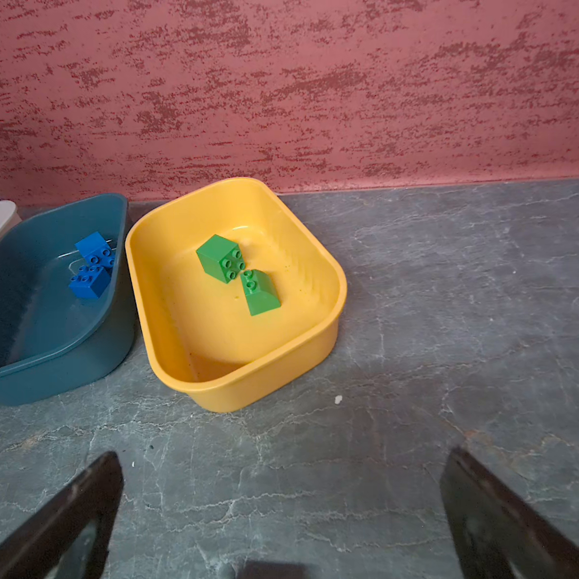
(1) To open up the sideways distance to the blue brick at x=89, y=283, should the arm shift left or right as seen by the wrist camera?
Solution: right
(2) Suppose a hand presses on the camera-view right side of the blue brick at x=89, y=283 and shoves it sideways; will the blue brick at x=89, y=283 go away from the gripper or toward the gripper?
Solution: away from the gripper
